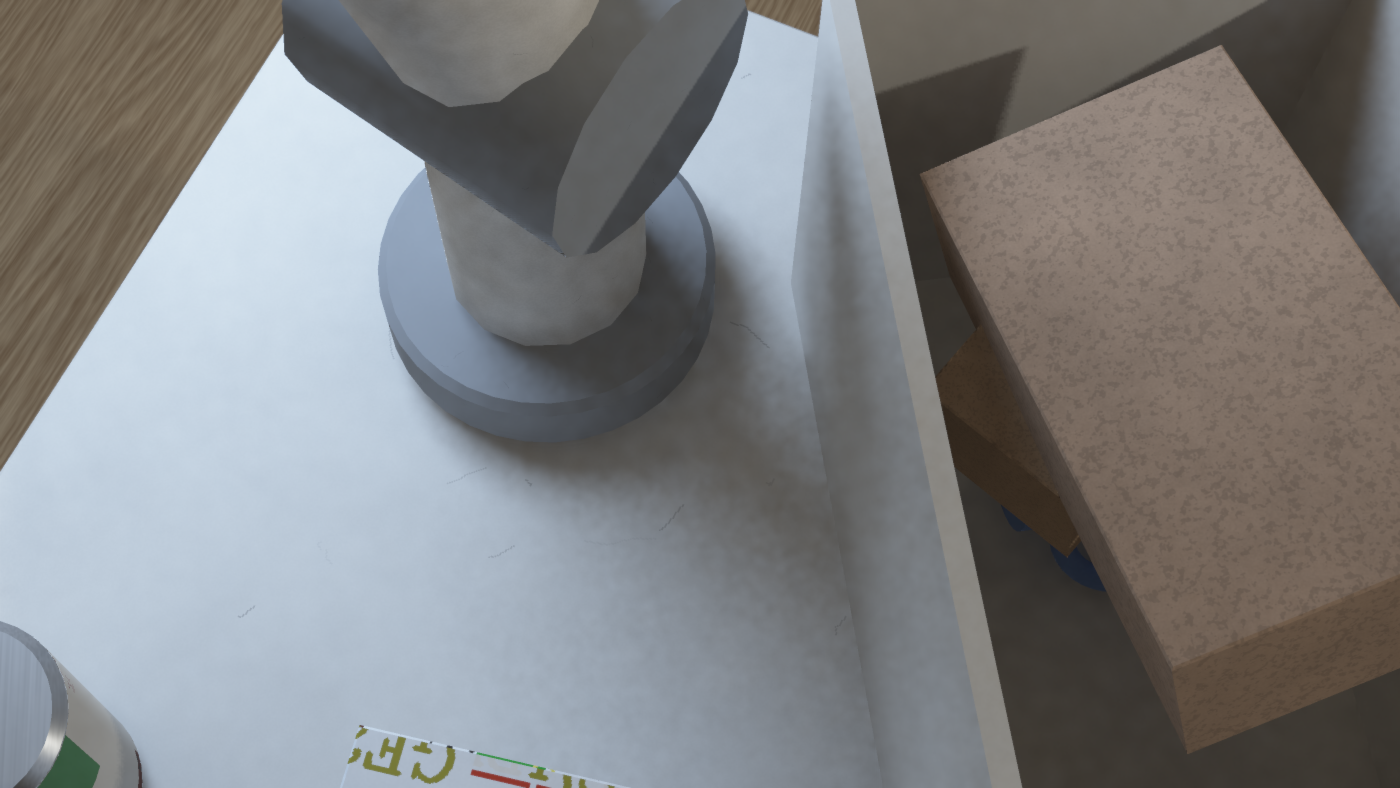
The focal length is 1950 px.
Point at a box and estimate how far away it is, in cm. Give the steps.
Position in the image: (1197, 384)
Edge pixels: (1082, 105), (1367, 680)
Apparent span = √((1367 − 1082)² + (680 − 105)²) = 642 px
True span ≈ 20.5 cm
Distance = focal length × true span ÷ apparent span = 1950 × 20.5 ÷ 642 = 62.3 cm
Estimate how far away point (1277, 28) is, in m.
0.707
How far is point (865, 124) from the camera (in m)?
0.629
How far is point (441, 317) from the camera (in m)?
0.806
